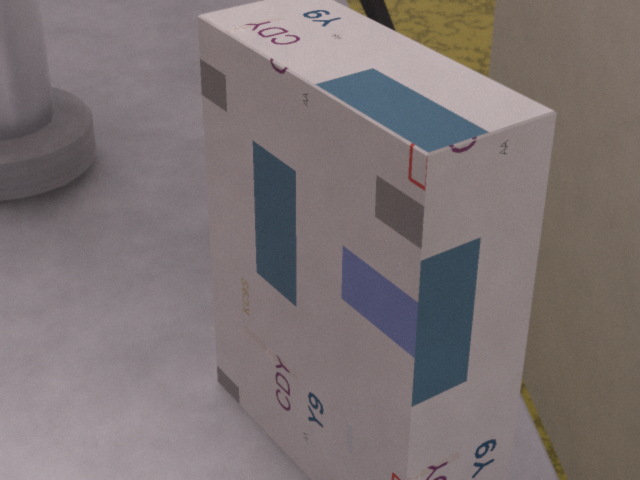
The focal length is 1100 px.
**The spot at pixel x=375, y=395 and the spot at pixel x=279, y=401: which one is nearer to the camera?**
Pretty sure it's the spot at pixel x=375, y=395.

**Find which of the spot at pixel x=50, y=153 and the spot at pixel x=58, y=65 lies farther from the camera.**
The more distant is the spot at pixel x=58, y=65.

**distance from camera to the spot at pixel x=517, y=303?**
I'd say 43.5 cm.

